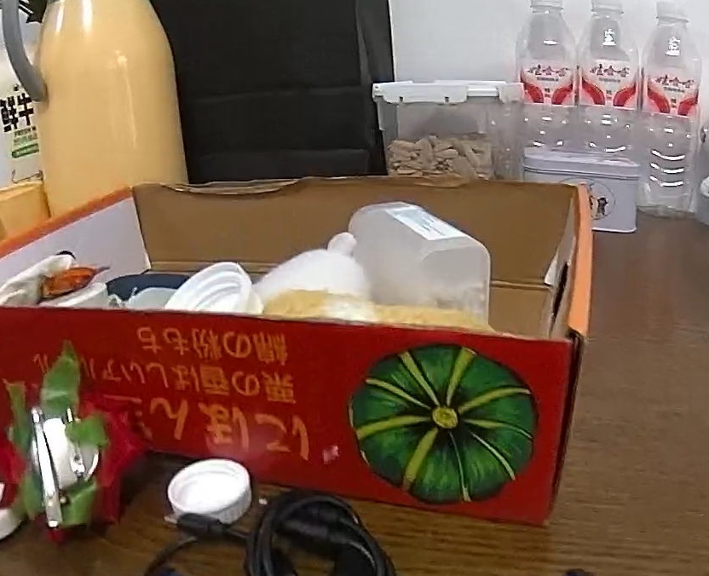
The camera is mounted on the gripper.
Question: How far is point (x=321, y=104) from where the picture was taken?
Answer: Point (x=321, y=104) appears at a camera distance of 591 mm.

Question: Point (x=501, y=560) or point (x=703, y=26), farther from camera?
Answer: Between point (x=501, y=560) and point (x=703, y=26), the greater distance from the camera belongs to point (x=703, y=26).

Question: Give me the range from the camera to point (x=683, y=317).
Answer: From where the picture was taken, point (x=683, y=317) is about 354 mm away.

